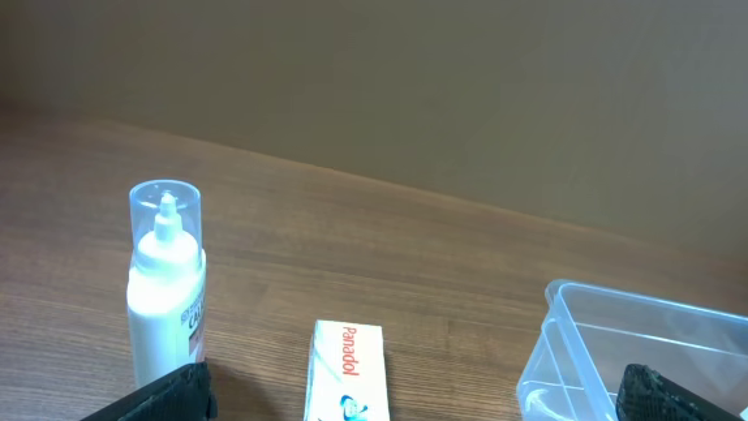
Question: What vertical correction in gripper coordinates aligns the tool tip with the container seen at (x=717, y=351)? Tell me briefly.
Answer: Go 15.3 cm down.

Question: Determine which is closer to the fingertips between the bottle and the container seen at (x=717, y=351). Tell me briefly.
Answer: The bottle sits closer.

